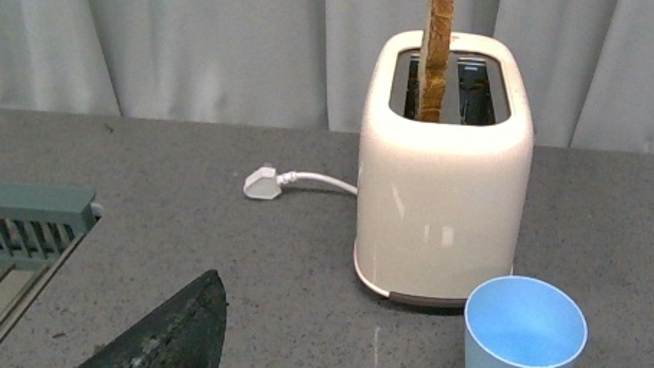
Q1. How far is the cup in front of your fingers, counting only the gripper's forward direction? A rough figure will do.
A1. 9 inches

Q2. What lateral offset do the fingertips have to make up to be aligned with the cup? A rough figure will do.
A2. 3 inches right

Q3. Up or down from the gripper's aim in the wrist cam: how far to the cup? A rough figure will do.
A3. 9 inches down

